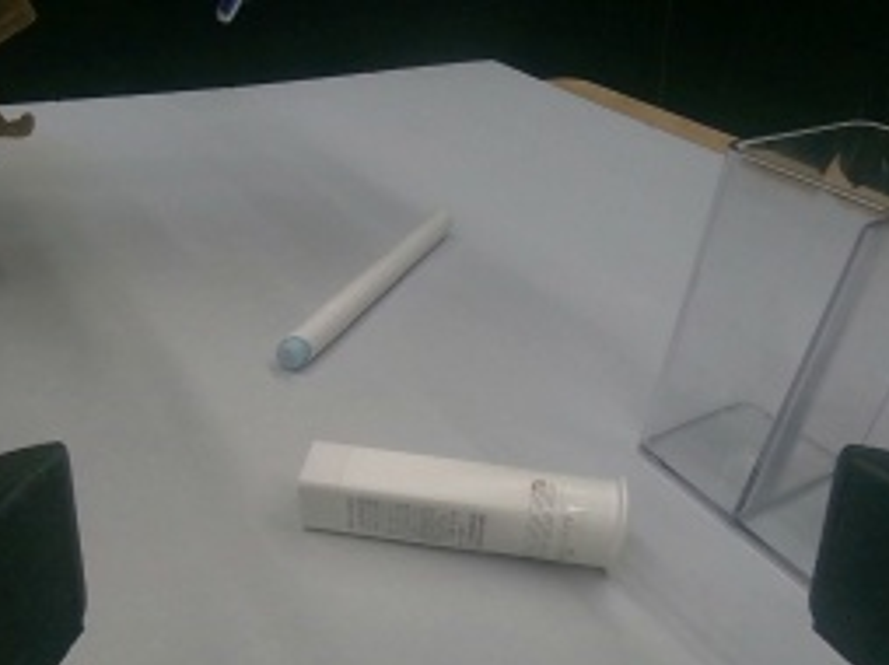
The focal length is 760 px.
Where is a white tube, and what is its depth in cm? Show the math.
Pixel: (463, 502)
Endpoints: (297, 484), (624, 525)
Size in pixels = √((624 - 297)² + (525 - 484)²) = 330 px
Real size ≈ 8.7 cm
Depth = focal length × real size / size in pixels = 760 × 8.7 / 330 = 20.0 cm
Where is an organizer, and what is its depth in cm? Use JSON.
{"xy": [845, 330], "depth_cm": 18.0}
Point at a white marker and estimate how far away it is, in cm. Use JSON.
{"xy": [365, 292], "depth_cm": 31.7}
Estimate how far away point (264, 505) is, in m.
0.23
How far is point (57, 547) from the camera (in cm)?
7.4
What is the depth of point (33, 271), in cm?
34.0
